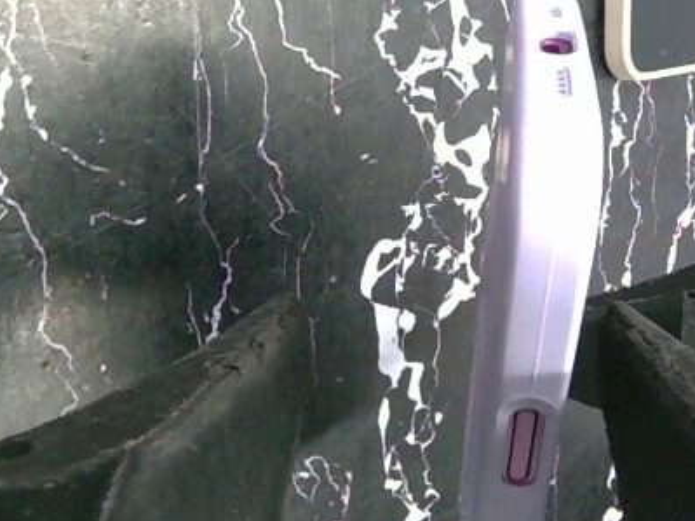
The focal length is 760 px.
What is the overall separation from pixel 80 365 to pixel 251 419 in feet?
0.29

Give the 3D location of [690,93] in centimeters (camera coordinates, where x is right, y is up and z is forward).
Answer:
(16.6, 8.1, 34.1)

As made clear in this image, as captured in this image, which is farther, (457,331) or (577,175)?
(457,331)

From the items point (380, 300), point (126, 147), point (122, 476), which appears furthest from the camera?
point (380, 300)

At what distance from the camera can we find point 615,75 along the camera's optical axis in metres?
0.29

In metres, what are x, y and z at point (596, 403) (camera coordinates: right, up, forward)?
(0.069, -0.039, 0.201)

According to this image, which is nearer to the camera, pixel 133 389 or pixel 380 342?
pixel 133 389

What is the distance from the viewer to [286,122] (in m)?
0.21

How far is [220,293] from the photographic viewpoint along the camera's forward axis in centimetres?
21.3

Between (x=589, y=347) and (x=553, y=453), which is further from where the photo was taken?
(x=589, y=347)

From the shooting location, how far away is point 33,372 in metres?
0.19

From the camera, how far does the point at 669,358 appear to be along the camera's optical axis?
10.4 centimetres

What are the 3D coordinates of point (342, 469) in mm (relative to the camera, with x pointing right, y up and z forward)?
(0, -68, 252)

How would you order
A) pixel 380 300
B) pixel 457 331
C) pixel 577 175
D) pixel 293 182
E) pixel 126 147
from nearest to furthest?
pixel 577 175 → pixel 126 147 → pixel 293 182 → pixel 380 300 → pixel 457 331

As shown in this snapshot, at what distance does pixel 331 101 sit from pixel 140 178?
0.196 ft

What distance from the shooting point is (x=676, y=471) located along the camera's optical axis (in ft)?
0.31

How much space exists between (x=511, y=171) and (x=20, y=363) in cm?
13.2

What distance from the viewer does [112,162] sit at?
0.618 ft

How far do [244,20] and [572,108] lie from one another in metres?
0.12

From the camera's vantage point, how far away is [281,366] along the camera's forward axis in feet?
0.45

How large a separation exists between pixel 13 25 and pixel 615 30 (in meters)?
0.21

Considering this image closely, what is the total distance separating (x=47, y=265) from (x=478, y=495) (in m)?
0.11

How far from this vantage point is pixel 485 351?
0.11 m
